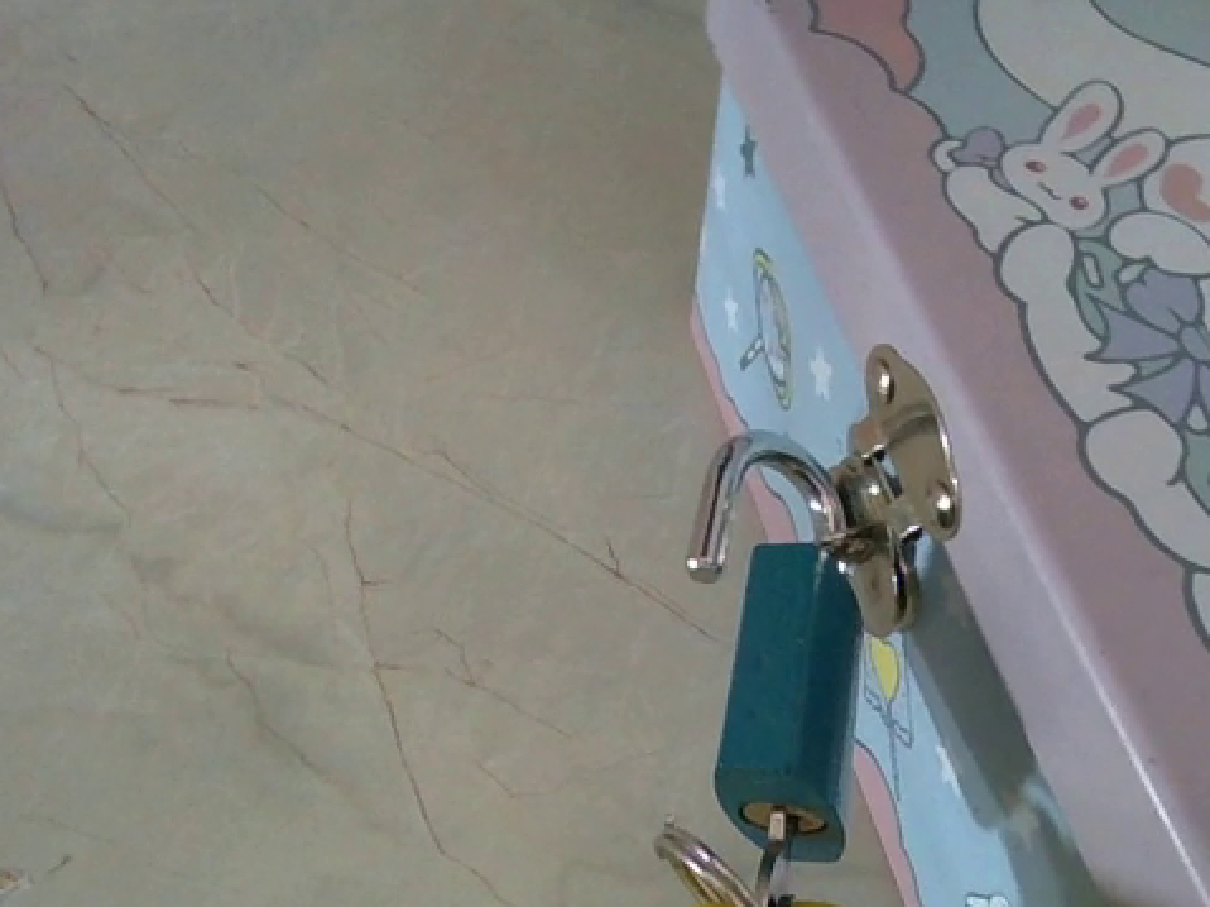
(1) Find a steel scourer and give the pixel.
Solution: not visible
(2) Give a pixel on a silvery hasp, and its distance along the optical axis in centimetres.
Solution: [898, 486], 10.4 centimetres
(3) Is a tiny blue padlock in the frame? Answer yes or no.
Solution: yes
